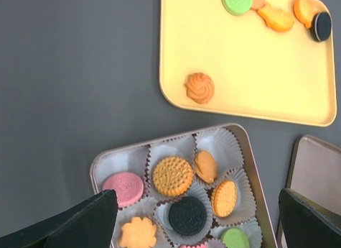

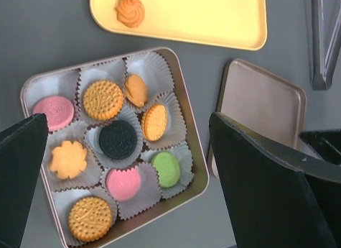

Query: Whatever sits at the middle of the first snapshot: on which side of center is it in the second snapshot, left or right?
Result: Left.
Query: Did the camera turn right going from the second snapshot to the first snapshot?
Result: No.
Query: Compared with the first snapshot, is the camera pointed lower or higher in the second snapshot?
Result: Lower.
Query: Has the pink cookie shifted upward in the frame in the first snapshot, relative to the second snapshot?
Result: No.
